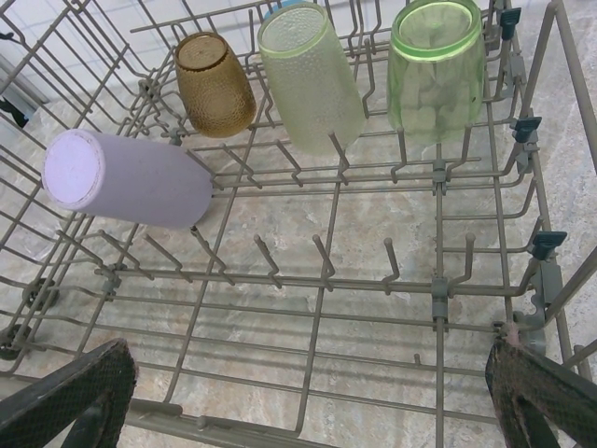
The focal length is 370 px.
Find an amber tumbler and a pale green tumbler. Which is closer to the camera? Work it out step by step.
Amber tumbler: pixel (216, 93), depth ≈ 33.8 cm
Pale green tumbler: pixel (308, 70), depth ≈ 27.7 cm
Depths: 27.7 < 33.8
Closer: pale green tumbler
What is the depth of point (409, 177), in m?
0.321
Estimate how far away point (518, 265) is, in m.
0.288
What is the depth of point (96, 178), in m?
0.259
